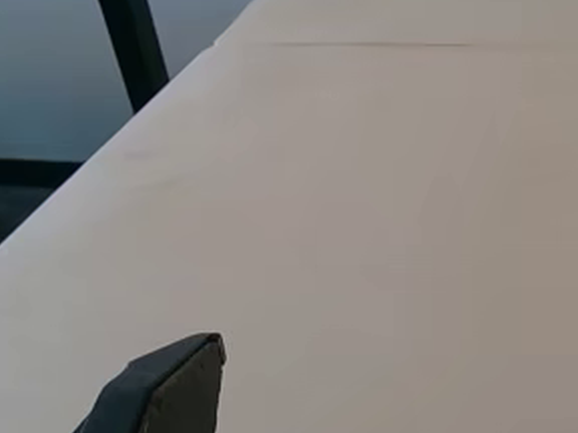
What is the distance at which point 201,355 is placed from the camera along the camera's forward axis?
4.60 inches

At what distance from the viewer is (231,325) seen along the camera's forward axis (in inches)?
10.02

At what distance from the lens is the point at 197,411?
0.11 metres

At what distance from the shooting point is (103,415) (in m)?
0.10
